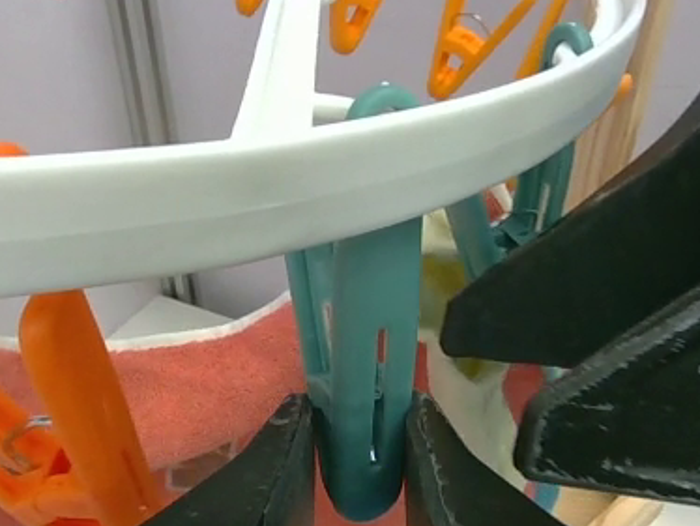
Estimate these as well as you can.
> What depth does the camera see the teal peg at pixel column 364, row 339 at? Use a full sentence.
The range from the camera to the teal peg at pixel column 364, row 339 is 12.0 cm.
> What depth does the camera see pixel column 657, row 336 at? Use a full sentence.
The range from the camera to pixel column 657, row 336 is 10.2 cm.
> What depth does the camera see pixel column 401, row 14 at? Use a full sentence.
The range from the camera to pixel column 401, row 14 is 56.4 cm.
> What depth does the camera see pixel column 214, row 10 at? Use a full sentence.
The range from the camera to pixel column 214, row 10 is 63.7 cm.
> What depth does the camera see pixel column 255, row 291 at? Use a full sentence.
The range from the camera to pixel column 255, row 291 is 78.7 cm.
